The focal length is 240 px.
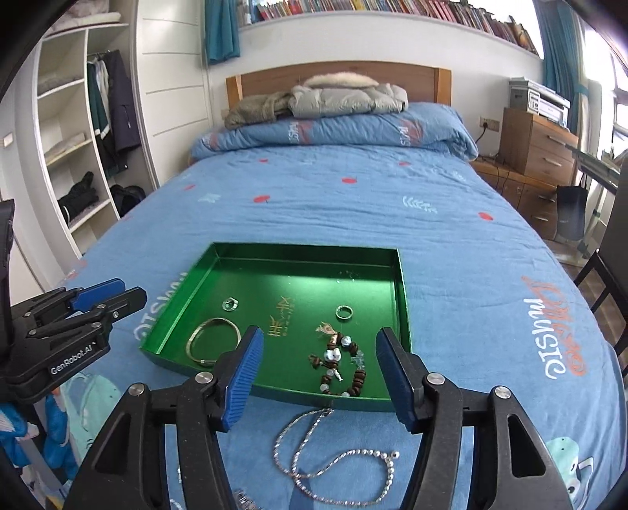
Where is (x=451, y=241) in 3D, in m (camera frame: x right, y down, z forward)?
(0.251, -0.050, 0.410)

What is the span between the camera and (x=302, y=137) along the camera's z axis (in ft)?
3.522

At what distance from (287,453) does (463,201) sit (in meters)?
0.671

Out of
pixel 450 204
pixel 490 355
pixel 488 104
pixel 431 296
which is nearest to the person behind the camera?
pixel 490 355

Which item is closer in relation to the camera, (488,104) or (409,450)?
(409,450)

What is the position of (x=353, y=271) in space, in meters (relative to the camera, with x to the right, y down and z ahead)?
(0.050, 0.006, 0.351)

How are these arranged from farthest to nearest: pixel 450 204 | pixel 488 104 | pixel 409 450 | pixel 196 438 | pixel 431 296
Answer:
pixel 488 104 > pixel 450 204 > pixel 431 296 > pixel 409 450 > pixel 196 438

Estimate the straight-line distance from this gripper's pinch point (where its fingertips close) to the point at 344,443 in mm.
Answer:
131

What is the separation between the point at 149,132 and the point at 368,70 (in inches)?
55.97

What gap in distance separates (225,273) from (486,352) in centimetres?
38.7

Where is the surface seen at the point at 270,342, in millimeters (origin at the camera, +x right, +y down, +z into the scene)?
(-57, 86, 265)

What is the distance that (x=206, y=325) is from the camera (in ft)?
0.935

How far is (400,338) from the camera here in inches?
10.00

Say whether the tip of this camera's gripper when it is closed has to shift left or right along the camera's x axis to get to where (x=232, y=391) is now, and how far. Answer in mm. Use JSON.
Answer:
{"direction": "left", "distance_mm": 32}

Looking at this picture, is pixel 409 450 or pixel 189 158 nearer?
pixel 409 450

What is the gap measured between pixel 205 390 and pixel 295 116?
127.2 cm

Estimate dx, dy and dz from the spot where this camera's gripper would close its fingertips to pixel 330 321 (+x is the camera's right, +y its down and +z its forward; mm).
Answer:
(12, 28, 157)

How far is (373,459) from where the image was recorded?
160mm

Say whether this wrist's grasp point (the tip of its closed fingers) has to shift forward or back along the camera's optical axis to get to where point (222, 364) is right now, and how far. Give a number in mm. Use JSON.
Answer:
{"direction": "back", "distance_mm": 43}

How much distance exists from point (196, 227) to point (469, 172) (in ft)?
3.319

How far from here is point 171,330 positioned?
0.277 meters

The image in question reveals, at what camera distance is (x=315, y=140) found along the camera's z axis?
1.070 m

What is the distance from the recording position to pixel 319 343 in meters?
0.261

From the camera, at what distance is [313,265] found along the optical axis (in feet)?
1.201

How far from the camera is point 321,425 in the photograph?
0.621 feet

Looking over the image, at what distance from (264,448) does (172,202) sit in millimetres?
753
